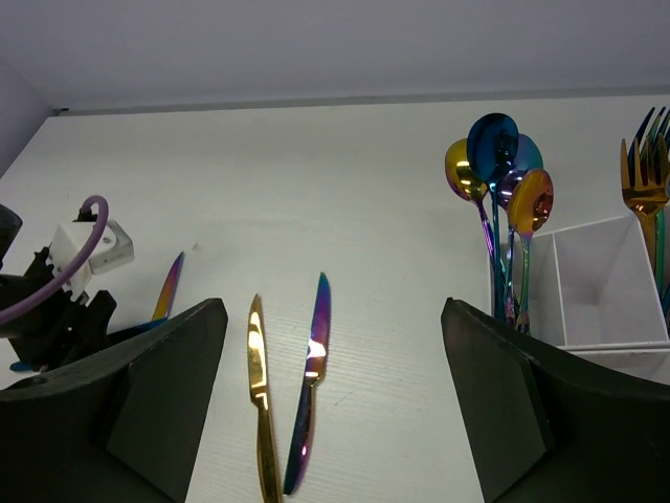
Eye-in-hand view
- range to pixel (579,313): 0.364 meters.
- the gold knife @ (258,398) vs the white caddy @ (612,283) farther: The gold knife.
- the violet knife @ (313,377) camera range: 0.398 meters.
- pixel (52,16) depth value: 0.636 meters.
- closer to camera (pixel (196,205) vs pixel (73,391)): Pixel (73,391).
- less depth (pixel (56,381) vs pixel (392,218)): Pixel (56,381).
